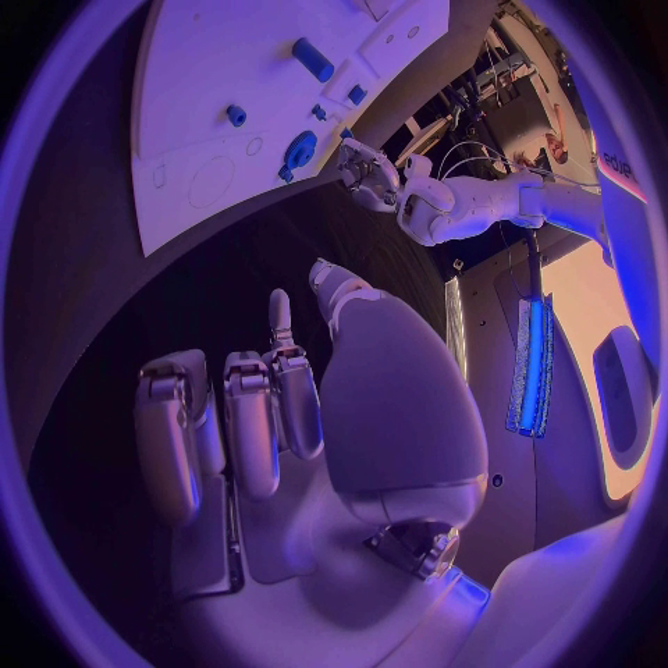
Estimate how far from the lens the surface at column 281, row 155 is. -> around 23.3 centimetres
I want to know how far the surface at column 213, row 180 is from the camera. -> around 16.6 centimetres
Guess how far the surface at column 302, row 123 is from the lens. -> around 20.0 centimetres
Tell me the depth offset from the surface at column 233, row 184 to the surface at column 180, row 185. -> around -7.0 centimetres
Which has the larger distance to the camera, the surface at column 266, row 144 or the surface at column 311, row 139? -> the surface at column 311, row 139
